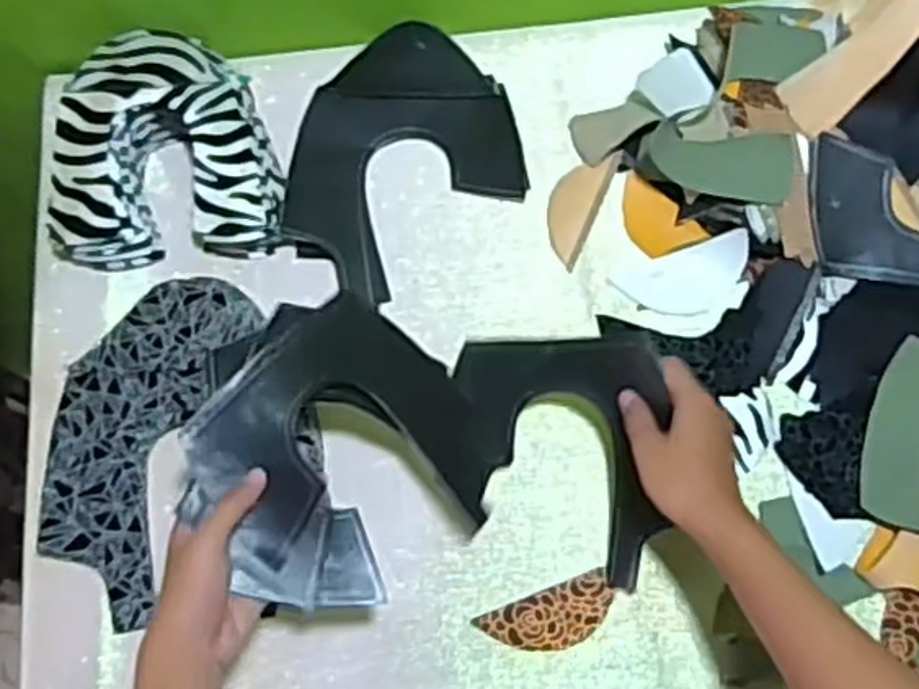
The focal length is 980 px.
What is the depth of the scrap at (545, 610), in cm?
68.1
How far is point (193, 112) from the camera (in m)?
0.72
